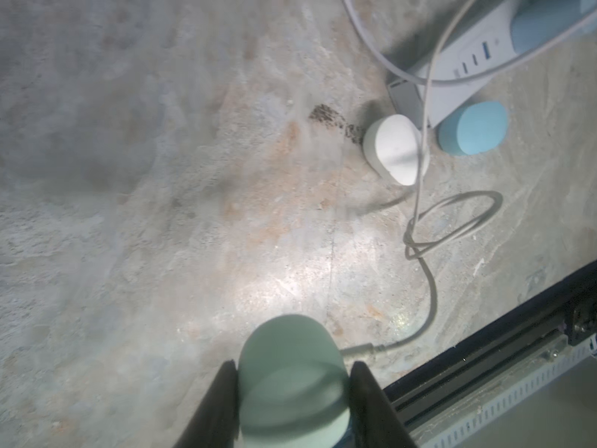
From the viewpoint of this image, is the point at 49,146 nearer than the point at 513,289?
Yes

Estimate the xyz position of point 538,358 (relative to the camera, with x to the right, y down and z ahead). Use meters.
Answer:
(0.341, 0.179, 0.365)

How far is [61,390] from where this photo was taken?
18.7 centimetres

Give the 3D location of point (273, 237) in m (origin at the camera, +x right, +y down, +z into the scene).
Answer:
(-0.022, 0.011, 0.215)

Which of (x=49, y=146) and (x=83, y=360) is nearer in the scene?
(x=49, y=146)

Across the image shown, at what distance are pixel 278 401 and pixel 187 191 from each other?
0.153 meters

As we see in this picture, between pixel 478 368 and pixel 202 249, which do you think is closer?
pixel 202 249

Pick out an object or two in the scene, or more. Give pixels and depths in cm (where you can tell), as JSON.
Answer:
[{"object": "thin white cable", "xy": [434, 300]}, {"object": "pale green headset case", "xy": [292, 372], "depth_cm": 7.6}]

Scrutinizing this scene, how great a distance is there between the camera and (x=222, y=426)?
6.9 centimetres

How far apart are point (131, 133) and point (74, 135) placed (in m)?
0.033

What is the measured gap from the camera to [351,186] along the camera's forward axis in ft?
0.752

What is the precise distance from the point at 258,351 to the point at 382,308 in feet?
0.711

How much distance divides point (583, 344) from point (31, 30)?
698 mm

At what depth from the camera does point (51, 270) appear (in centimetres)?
16.9

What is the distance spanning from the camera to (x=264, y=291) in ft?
0.729

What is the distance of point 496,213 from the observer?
11.50 inches

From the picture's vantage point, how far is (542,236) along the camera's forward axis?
0.328 meters

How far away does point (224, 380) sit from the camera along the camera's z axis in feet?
0.262
